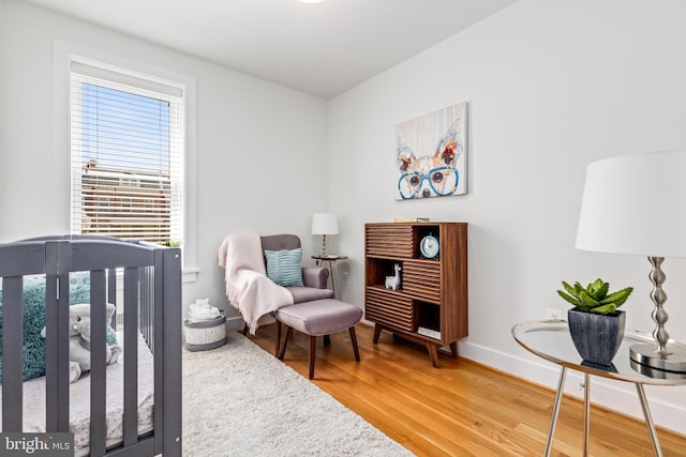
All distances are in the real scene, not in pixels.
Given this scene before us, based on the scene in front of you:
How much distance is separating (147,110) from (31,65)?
715 mm

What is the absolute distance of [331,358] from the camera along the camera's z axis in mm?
2492

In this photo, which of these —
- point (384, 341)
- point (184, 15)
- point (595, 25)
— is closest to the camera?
point (595, 25)

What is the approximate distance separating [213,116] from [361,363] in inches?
98.6

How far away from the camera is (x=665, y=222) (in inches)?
37.5

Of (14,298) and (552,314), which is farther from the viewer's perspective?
(552,314)

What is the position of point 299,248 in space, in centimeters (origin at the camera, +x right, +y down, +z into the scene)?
(-43, 20, 323)

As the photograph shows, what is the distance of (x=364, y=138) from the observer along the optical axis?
3334mm

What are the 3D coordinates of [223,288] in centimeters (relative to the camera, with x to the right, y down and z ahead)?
(-113, 57, 309)

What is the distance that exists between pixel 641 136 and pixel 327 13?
6.69 ft

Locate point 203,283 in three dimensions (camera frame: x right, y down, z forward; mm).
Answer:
(-1270, 496, 2969)

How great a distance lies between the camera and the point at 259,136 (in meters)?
3.31

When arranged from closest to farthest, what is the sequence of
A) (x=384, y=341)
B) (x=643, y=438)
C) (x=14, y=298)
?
(x=14, y=298)
(x=643, y=438)
(x=384, y=341)

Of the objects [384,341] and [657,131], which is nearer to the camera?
[657,131]

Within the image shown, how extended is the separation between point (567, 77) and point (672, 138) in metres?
0.64

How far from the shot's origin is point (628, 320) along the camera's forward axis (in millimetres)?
1736

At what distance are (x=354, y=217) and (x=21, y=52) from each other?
2.81 metres

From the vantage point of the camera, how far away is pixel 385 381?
2.12 m

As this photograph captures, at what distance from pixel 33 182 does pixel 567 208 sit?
3456 millimetres

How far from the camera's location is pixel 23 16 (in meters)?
2.20

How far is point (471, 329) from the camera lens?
2.46 m

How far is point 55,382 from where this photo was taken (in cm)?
92

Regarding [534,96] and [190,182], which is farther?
[190,182]
